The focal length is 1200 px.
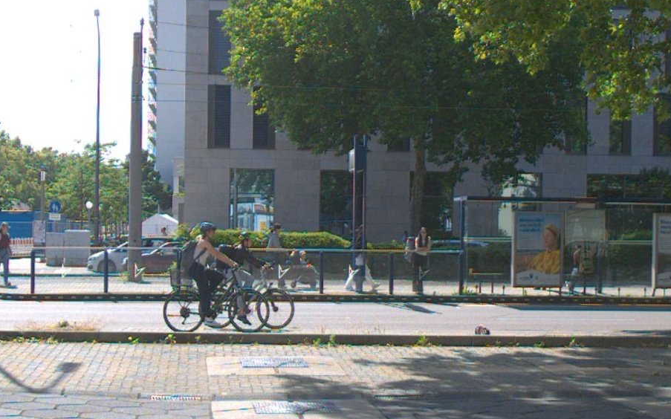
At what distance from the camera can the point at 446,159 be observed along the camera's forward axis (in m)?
57.0

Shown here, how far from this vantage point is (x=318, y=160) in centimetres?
6678

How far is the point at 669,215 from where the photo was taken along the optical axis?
3154 cm

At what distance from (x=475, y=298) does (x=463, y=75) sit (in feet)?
71.0

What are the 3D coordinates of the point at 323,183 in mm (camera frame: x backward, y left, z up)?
(-67059, 670, 1352)

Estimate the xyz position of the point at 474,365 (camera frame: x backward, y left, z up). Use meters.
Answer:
(-14.34, -1.65, -1.77)

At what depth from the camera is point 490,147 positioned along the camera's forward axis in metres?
56.4

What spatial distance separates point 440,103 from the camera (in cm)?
5335

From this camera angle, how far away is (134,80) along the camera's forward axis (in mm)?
36108

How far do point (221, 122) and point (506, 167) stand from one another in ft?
57.0

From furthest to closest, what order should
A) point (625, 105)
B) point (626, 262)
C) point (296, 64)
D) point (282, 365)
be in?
point (296, 64)
point (626, 262)
point (625, 105)
point (282, 365)

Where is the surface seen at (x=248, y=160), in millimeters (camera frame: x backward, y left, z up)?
(-66464, 4833, 2614)

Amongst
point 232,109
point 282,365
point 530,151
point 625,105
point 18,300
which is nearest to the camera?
point 282,365

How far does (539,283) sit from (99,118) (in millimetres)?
28839

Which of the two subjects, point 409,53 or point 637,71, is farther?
point 409,53

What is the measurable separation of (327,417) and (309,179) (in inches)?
2216

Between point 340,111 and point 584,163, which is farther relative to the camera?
point 584,163

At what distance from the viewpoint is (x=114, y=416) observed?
10422 millimetres

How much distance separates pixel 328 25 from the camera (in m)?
49.2

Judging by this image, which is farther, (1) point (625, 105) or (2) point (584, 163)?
(2) point (584, 163)

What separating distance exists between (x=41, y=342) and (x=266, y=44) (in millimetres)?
36947

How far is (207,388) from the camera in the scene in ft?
40.8

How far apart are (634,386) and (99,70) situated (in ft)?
145
